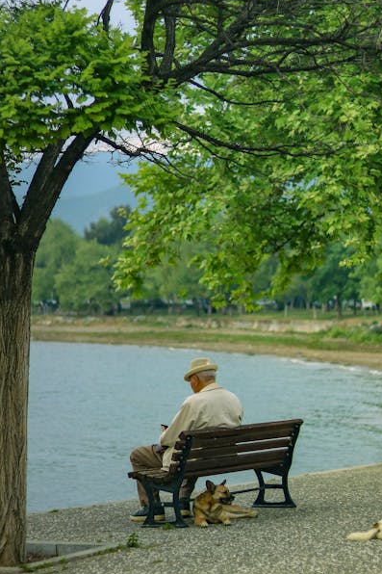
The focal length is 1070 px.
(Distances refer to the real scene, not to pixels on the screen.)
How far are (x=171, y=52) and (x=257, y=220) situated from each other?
7833mm

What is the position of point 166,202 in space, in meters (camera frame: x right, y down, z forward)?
(-0.44, -1.54, 19.46)

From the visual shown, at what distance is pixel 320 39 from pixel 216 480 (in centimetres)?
1658

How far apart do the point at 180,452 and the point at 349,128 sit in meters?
7.44

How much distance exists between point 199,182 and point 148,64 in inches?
306

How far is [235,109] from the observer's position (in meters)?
18.5

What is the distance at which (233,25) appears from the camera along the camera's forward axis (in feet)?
35.4

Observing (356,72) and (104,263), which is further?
(104,263)

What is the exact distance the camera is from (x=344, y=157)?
54.2ft

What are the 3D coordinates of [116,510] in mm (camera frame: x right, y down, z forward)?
(-1025, 3097, 14827)

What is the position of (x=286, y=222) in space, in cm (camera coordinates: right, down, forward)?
(167, -112, 1868)

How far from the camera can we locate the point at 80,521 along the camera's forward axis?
45.3ft

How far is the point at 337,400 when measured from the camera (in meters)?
53.0

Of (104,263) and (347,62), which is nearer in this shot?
(347,62)

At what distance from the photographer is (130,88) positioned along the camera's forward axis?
9.73 metres

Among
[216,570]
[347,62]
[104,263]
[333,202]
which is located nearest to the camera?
[216,570]

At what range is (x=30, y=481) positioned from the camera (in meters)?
31.2

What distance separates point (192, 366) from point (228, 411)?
2.06 ft

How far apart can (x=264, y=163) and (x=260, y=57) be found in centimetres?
695

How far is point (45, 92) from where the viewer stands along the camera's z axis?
9450 millimetres

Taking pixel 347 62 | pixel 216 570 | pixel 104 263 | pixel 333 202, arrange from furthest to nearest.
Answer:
pixel 104 263
pixel 333 202
pixel 347 62
pixel 216 570

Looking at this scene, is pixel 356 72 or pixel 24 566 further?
pixel 356 72

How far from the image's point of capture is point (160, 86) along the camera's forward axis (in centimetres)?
1067
